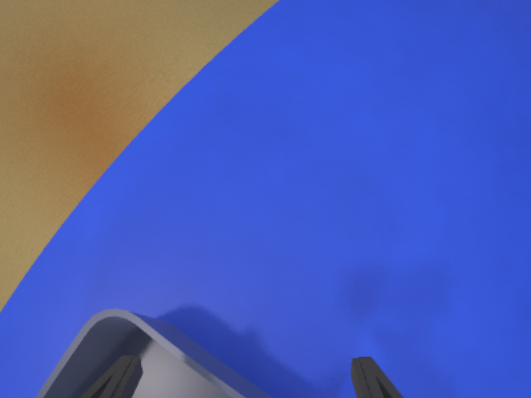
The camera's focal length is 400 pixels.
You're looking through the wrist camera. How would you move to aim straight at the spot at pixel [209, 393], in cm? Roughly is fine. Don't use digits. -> Left: three centimetres; down: eight centimetres.
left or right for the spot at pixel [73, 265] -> Left.
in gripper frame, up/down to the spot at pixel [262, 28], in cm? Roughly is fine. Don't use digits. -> Up: fourteen centimetres.
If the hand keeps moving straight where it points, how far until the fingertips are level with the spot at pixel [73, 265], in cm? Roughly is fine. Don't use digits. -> Twelve centimetres.
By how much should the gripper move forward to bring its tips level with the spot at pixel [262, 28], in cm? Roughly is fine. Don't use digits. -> Twenty-three centimetres.
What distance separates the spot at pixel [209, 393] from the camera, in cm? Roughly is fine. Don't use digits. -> Twenty-two centimetres.
